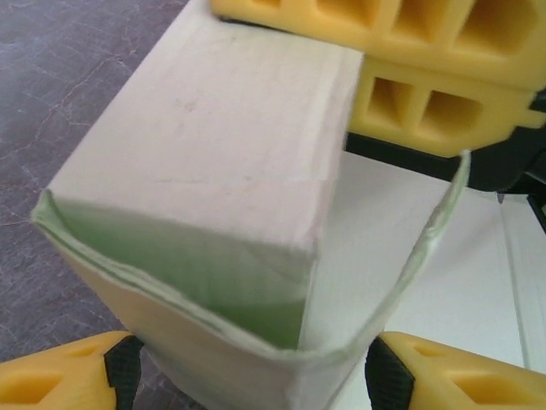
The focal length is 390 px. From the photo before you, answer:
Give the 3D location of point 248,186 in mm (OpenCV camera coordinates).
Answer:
(-4, -3, 56)

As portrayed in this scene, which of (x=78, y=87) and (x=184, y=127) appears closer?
(x=184, y=127)

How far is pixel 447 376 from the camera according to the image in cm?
7.2

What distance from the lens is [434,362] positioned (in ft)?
0.246

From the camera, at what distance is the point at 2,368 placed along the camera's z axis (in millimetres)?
68

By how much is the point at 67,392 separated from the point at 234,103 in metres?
0.055

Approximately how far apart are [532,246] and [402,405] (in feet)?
0.644

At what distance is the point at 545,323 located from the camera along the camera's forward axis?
199mm

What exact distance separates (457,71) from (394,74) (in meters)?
0.011

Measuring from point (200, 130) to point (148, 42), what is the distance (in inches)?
7.97

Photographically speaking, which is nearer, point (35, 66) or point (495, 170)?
point (495, 170)

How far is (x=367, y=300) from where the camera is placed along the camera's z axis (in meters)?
0.175

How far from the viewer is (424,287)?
0.190 meters

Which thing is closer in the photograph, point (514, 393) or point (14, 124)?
point (514, 393)

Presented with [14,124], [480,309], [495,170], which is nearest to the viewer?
[495,170]

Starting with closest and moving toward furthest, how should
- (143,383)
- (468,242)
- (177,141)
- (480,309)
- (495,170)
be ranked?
1. (177,141)
2. (495,170)
3. (143,383)
4. (480,309)
5. (468,242)

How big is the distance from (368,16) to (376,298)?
13.4 cm

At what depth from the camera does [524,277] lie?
0.701 ft

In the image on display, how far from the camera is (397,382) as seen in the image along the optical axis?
7.9cm

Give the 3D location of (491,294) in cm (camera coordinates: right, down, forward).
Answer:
(10.9, 4.4, 20.0)

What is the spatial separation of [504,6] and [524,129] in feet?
0.073

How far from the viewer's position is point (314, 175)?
5.7cm

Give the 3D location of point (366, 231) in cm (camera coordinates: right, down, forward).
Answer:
(4.6, 1.3, 19.7)
